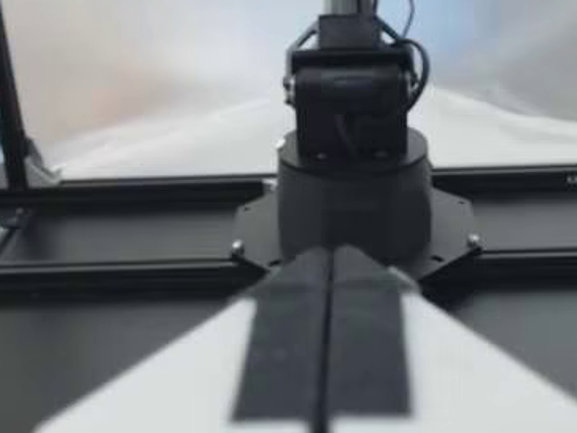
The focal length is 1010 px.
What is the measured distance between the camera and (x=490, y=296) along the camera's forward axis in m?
0.793

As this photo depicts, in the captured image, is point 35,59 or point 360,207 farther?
point 35,59

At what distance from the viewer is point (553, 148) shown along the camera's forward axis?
101.3cm

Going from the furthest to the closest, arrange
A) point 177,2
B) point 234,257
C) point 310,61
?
point 177,2 → point 234,257 → point 310,61

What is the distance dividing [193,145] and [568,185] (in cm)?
37.0

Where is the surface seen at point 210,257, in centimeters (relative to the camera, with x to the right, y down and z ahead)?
(-6.4, 3.4, 83.9)

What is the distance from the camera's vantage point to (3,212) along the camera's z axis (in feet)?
3.243

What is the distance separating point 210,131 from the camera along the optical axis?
3.331ft

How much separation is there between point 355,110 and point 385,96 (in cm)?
2.6

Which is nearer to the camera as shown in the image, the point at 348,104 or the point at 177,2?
the point at 348,104

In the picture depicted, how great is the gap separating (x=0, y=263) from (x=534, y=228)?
1.519 ft

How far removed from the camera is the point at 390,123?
73.9cm

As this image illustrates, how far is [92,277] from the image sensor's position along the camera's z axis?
83.1cm

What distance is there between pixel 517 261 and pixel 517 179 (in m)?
0.177

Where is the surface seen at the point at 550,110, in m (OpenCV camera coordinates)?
(0.260, -0.105, 1.007)

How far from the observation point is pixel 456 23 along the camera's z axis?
97.0 cm

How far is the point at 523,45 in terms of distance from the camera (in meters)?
0.978

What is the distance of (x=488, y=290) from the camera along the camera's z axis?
80.1cm

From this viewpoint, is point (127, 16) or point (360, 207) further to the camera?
point (127, 16)

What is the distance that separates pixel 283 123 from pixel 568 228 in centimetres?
29.8

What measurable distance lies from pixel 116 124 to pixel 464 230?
37.0 cm

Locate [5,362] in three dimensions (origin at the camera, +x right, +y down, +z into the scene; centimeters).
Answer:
(-20.4, 10.5, 73.2)

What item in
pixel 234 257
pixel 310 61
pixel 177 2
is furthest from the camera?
pixel 177 2
